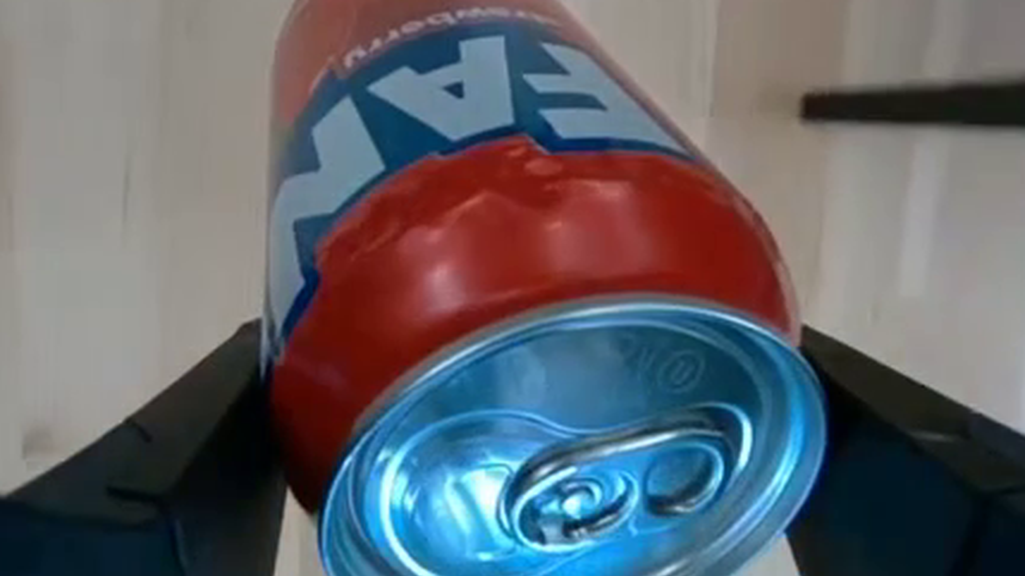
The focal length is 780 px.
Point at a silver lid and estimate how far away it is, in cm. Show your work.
Location: (577, 472)
Endpoints: (321, 554), (815, 389)
Span in pixels = sqrt((815 - 321)^2 + (554 - 389)^2) = 521 px
Physical span: about 5.3 cm
Distance from the camera = focal length * physical span / span in pixels = 780 * 5.3 / 521 = 7.9 cm
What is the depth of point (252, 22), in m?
0.254
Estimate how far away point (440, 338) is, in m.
0.071
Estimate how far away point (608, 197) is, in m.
0.073
